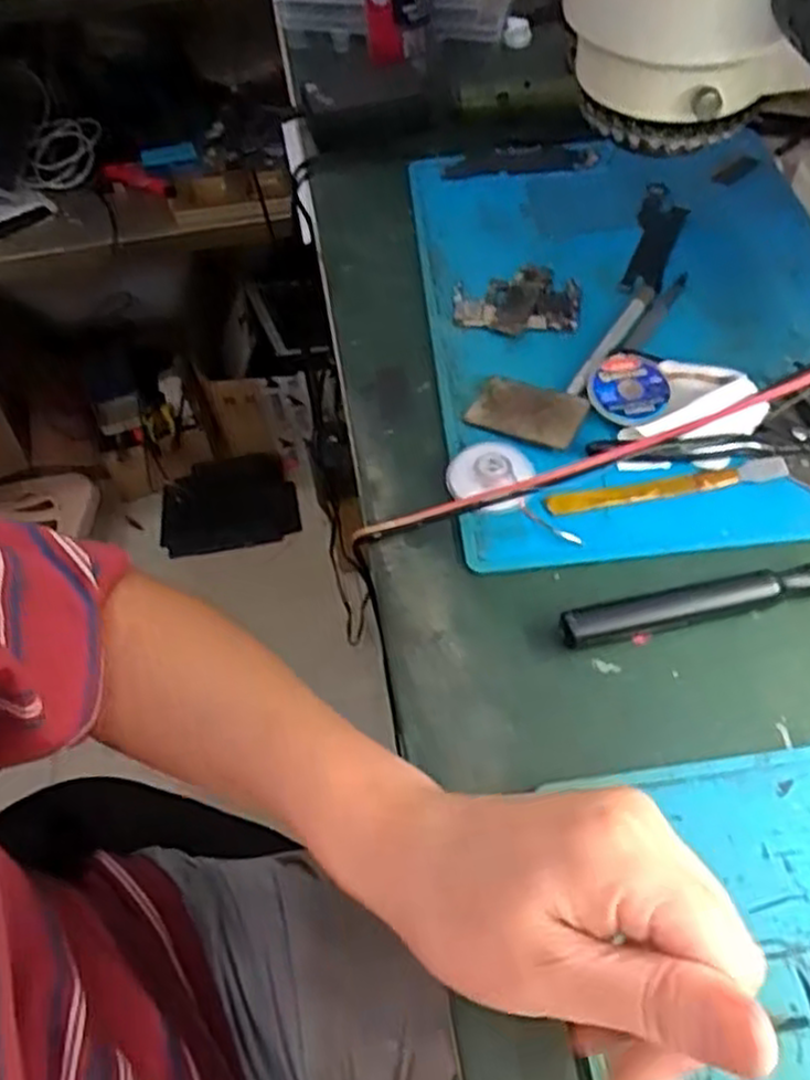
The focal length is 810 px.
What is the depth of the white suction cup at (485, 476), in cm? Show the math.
Edges: (445, 474), (535, 474)
Real size ≈ 4.6 cm
Size in pixels = 535 - 445 = 90 px
Distance from the camera = focal length · real size / size in pixels = 810 · 4.6 / 90 = 41.4 cm
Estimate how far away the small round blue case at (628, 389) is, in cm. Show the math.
Edges: (586, 389), (670, 389)
Real size ≈ 4.5 cm
Size in pixels = 670 - 586 = 84 px
Distance from the camera = focal length · real size / size in pixels = 810 · 4.5 / 84 = 43.4 cm
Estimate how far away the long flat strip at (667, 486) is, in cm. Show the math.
Edges: (545, 507), (788, 467)
Real size ≈ 12.5 cm
Size in pixels = √((788 - 545)² + (507 - 467)²) = 246 px
Distance from the camera = focal length · real size / size in pixels = 810 · 12.5 / 246 = 41.2 cm
